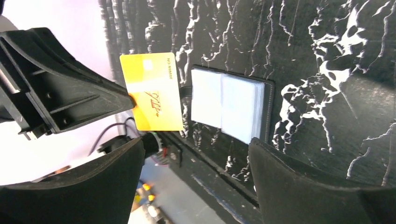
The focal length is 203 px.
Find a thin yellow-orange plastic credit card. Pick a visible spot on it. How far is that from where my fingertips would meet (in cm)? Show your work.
Where the fingertips would meet: pixel (187, 137), depth: about 14.9 cm
Thin yellow-orange plastic credit card: pixel (152, 91), depth: about 20.5 cm
Ahead = object depth - fingertip depth = 20.5 - 14.9 = 5.6 cm
Right of the fingertips: about -3.9 cm
Down from the fingertips: about -4.1 cm
Distance = sqrt(ahead^2 + right^2 + down^2) = sqrt(5.6^2 + (-3.9)^2 + (-4.1)^2) = 8.0 cm
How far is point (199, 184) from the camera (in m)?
0.49
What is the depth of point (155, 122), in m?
0.22
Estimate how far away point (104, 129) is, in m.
0.80
